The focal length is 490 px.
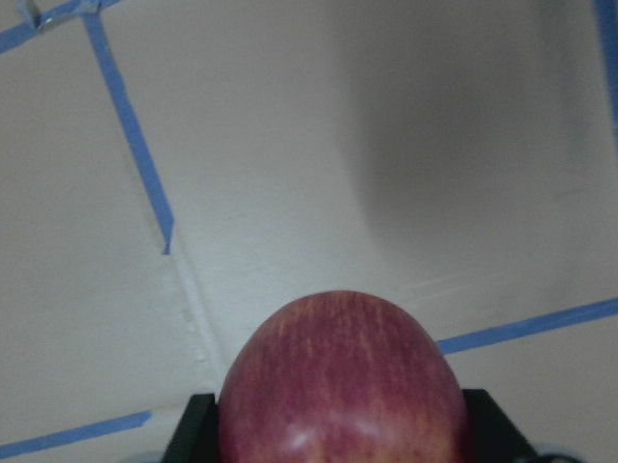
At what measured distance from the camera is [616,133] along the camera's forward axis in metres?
0.245

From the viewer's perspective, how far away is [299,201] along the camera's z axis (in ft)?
0.882

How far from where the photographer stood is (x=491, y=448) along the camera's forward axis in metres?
0.126

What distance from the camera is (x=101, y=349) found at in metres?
0.304

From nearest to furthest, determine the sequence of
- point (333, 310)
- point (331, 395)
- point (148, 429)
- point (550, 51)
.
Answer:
1. point (331, 395)
2. point (333, 310)
3. point (550, 51)
4. point (148, 429)

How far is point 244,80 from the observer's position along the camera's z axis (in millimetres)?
255

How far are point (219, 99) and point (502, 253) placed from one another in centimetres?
17.2

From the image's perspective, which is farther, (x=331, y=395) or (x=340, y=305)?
(x=340, y=305)

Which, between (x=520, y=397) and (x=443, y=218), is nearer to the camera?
(x=443, y=218)

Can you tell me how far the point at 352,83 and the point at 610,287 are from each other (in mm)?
176

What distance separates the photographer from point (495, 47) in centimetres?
24.0

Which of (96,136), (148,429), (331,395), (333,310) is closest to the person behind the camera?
(331,395)

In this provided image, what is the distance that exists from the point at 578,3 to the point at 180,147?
0.210 metres

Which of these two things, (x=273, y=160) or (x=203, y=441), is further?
(x=273, y=160)

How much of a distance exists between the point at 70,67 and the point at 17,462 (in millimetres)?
270

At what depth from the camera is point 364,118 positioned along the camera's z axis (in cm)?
25.5

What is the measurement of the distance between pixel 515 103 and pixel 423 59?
51 millimetres

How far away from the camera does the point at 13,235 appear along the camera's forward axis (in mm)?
290

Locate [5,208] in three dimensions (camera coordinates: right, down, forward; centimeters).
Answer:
(-17.9, -1.3, 28.6)

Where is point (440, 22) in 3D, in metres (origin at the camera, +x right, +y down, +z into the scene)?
(0.064, -0.102, 0.240)

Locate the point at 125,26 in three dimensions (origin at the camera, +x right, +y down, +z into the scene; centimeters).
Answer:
(-9.5, -10.7, 25.4)

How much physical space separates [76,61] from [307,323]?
0.676ft

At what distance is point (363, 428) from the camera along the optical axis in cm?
12.2
